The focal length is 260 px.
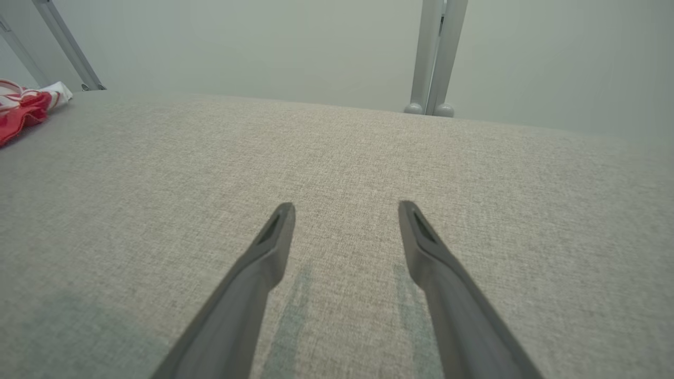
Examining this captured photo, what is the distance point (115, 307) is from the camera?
0.382ft

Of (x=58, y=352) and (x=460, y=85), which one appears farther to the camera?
(x=460, y=85)

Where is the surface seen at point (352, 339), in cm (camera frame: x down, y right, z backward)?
(6.1, 0.6, -10.2)

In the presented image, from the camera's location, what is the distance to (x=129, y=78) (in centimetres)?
71.6

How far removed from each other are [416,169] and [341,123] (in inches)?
3.72

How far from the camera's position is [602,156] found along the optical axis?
0.19m

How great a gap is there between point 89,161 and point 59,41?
0.81 m

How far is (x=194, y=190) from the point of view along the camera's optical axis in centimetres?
17.5

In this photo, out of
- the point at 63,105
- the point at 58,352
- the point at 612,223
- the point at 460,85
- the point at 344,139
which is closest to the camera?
the point at 58,352

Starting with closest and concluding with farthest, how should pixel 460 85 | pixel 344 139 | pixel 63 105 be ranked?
pixel 344 139 < pixel 63 105 < pixel 460 85

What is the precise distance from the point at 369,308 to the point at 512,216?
101 mm

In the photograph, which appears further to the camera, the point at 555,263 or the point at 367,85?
the point at 367,85

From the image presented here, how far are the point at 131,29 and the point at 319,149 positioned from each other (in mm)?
722

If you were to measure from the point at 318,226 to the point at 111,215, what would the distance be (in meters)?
0.13

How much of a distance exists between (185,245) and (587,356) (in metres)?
0.19

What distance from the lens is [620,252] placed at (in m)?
0.13

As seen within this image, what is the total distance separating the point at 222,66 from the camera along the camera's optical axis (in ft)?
2.00

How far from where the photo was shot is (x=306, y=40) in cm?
51.7

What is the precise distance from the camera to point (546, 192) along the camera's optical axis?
0.530ft

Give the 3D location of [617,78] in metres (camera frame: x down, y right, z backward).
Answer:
(-0.181, 0.468, -0.406)

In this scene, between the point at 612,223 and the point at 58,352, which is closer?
the point at 58,352

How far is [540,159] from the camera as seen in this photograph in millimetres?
192

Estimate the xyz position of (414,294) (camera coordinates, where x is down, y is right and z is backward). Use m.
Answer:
(0.048, 0.035, -0.114)
